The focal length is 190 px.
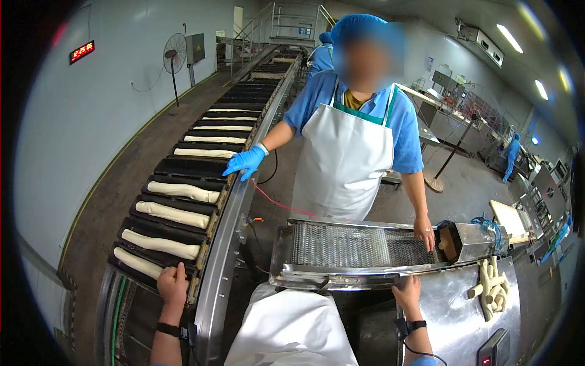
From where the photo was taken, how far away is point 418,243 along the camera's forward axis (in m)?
0.680

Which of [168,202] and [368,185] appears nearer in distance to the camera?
[168,202]

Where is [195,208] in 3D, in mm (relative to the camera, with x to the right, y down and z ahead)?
(-351, 61, 564)

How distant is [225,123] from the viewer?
36.25 inches

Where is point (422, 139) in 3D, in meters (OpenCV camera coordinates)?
(1.182, -0.492, 1.481)

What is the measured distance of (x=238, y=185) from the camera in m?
0.713

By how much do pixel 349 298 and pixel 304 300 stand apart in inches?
34.19

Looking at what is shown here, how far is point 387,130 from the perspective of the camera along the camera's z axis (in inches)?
21.94

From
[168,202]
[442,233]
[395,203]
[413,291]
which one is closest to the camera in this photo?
[413,291]

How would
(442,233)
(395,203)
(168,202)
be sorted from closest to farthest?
(168,202) < (442,233) < (395,203)

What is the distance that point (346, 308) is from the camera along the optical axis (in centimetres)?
118.9

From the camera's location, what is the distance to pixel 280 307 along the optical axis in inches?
21.86

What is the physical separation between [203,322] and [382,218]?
6.065 ft

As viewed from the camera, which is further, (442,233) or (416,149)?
(442,233)

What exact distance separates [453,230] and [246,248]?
113.6 centimetres

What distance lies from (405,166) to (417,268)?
1.344ft

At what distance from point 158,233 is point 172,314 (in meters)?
0.289

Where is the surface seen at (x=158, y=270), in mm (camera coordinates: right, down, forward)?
(-418, 236, 398)

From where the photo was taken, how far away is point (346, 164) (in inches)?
25.01

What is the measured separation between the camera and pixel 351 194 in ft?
2.369

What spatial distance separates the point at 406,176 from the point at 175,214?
86.6 centimetres

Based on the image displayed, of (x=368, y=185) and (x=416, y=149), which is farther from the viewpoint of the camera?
(x=368, y=185)

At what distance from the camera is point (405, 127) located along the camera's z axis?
54.4 cm
